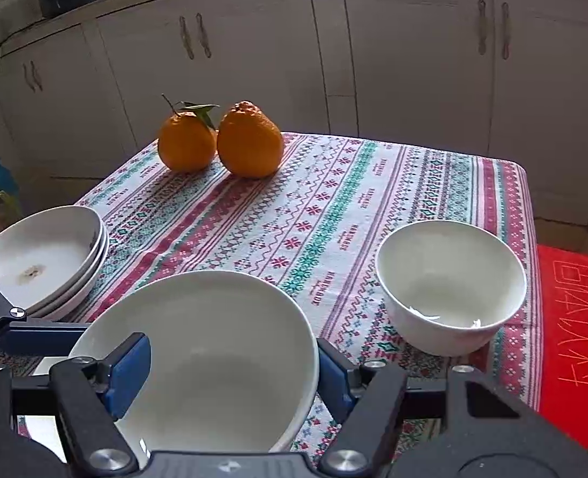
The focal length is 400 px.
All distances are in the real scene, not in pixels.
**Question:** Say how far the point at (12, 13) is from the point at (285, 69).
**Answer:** I'd say 126.7 centimetres.

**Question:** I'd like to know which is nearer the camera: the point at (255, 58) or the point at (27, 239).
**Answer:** Should be the point at (27, 239).

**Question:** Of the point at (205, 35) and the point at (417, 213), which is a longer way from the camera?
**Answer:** The point at (205, 35) is further.

